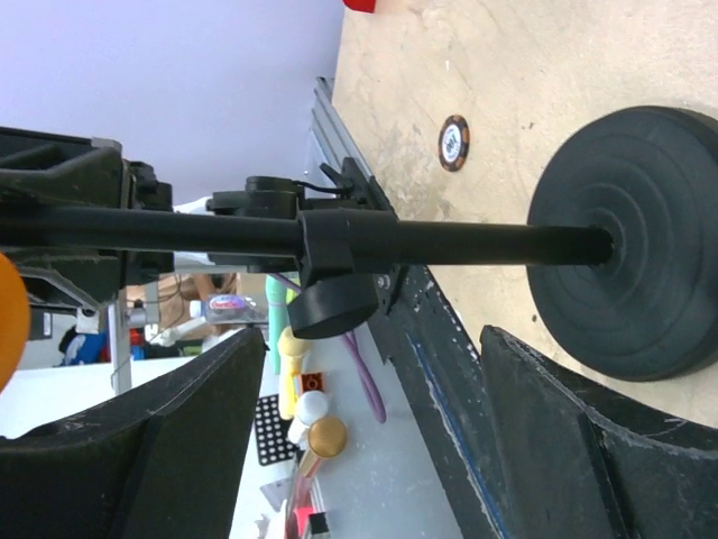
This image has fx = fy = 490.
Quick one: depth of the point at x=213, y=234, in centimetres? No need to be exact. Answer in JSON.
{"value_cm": 14}
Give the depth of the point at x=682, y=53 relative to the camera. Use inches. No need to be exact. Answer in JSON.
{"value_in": 7}
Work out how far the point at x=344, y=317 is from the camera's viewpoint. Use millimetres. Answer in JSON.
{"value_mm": 140}
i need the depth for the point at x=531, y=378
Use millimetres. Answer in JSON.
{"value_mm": 98}
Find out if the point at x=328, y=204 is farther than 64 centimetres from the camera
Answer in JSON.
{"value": false}
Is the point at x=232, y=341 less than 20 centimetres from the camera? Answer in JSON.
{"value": true}
